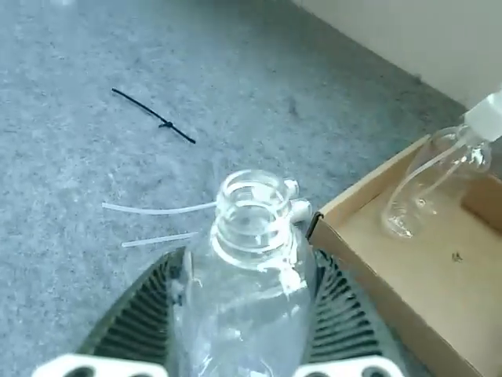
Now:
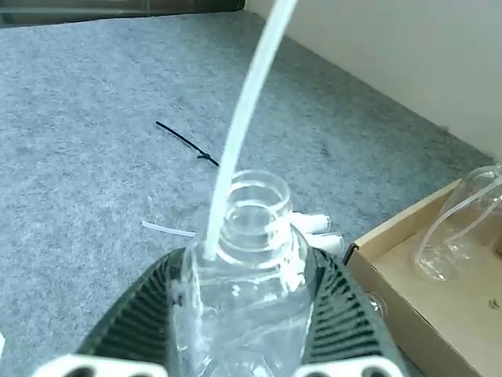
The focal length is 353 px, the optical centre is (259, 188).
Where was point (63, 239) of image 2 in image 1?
[23, 224]
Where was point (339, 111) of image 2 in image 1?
[308, 65]
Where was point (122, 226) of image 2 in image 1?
[84, 207]
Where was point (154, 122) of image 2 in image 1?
[110, 90]
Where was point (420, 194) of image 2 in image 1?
[390, 151]
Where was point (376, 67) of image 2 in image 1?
[346, 13]
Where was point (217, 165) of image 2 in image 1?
[181, 133]
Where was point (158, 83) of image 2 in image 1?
[112, 43]
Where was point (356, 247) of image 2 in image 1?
[321, 216]
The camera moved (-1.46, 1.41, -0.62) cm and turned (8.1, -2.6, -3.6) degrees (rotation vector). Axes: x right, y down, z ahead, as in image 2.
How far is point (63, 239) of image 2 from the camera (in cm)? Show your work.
Match in image 1: (23, 224)
Lens distortion: small
With the camera's turn undone = (23, 224) rotated by (-8.1, 2.6, 3.6) degrees = (37, 259)
Parallax in x = 37 - 63 = -26 px
Pixels from centre = 37 - 259 = -222 px
Depth = (focal length × move right - pixels from centre × move ahead) / parallax = (353 × (-1.46) - (-222) × (-0.62)) / (-26) = (-515.38 - 137.64) / (-26) = -653.02 / (-26) = 25.1 cm
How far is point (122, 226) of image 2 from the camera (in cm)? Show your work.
Match in image 1: (84, 207)
Lens distortion: small
With the camera's turn undone = (84, 207) rotated by (-8.1, 2.6, 3.6) degrees = (99, 246)
Parallax in x = 99 - 122 = -23 px
Pixels from centre = 99 - 259 = -160 px
Depth = (focal length × move right - pixels from centre × move ahead) / parallax = (353 × (-1.46) - (-160) × (-0.62)) / (-23) = (-515.38 - 99.2) / (-23) = -614.58 / (-23) = 26.7 cm
